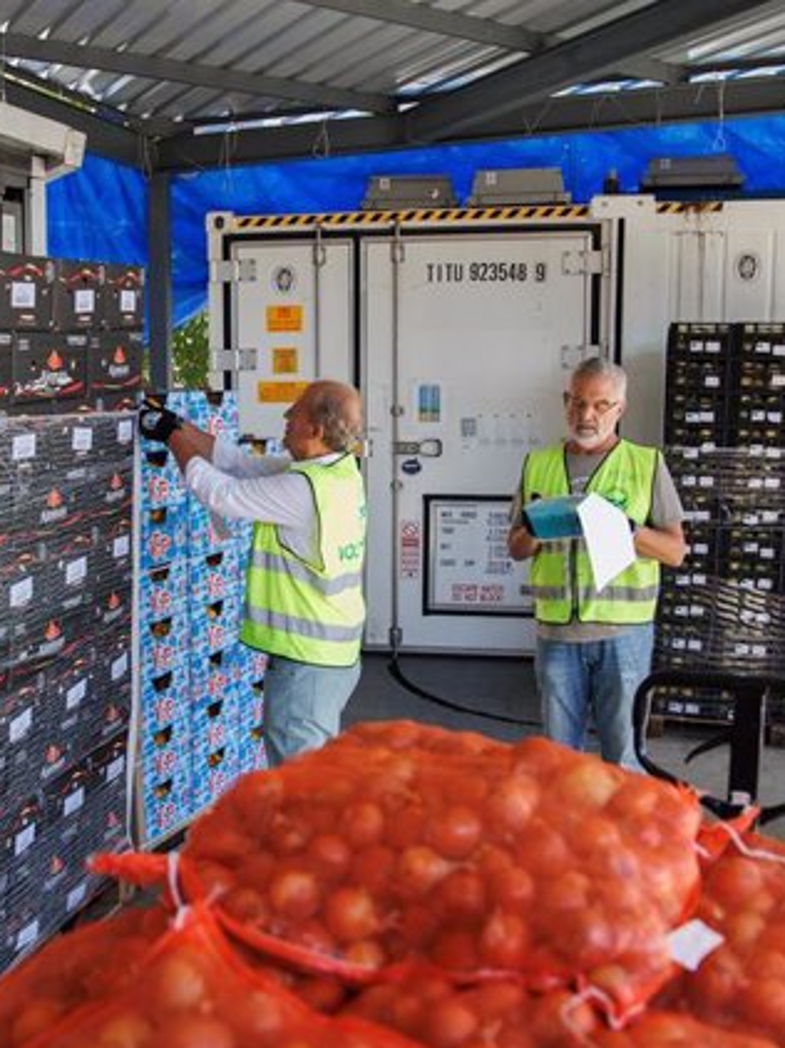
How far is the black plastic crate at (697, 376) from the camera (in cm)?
766.0
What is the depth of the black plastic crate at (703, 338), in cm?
766.0
